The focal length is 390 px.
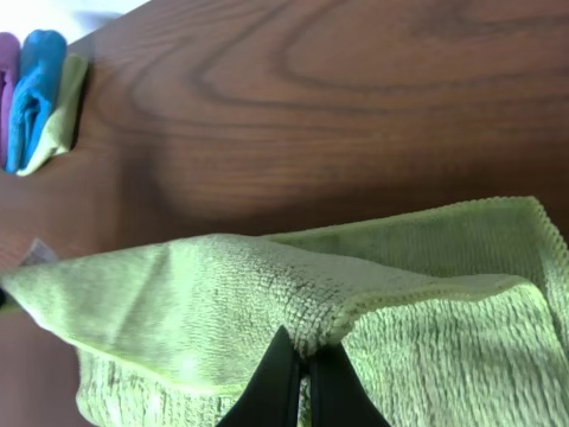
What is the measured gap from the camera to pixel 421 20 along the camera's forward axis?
7.41 inches

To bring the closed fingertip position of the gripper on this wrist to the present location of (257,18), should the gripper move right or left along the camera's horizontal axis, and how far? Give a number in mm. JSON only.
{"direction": "left", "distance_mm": 23}

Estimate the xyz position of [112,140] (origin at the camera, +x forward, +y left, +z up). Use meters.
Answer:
(0.388, 0.171, 0.072)

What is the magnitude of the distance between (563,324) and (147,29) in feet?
1.350

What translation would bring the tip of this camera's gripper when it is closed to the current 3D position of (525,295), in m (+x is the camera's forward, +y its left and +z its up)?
(0.037, -0.081, 0.005)

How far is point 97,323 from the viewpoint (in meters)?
0.222

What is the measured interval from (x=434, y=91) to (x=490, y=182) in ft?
0.170

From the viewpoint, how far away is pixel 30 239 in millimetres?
488

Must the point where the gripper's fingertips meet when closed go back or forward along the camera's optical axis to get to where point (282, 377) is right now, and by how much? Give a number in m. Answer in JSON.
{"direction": "back", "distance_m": 0.027}

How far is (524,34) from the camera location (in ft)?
0.510

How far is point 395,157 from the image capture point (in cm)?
18.5

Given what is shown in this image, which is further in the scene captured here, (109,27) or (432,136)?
(109,27)

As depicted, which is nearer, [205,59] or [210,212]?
[210,212]

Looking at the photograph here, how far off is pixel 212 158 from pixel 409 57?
5.86 inches

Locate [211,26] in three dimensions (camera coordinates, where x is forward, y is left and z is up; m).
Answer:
(0.311, 0.058, 0.151)

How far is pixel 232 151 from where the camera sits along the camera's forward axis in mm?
265

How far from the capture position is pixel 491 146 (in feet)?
0.513

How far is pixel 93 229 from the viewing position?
37.9 centimetres

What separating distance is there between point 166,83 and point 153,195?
3.94 inches

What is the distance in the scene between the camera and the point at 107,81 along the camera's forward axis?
1.394ft

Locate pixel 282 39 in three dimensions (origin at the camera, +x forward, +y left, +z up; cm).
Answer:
(25.3, 0.1, 11.5)

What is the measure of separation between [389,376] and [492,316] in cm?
4.8

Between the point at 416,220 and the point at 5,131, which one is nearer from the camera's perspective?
the point at 416,220

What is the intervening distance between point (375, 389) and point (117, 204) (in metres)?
0.286

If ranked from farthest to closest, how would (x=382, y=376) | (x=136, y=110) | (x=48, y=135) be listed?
1. (x=48, y=135)
2. (x=136, y=110)
3. (x=382, y=376)

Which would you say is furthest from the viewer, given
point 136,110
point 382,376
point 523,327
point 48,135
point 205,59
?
point 48,135

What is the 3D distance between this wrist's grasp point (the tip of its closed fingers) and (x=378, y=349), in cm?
7.7
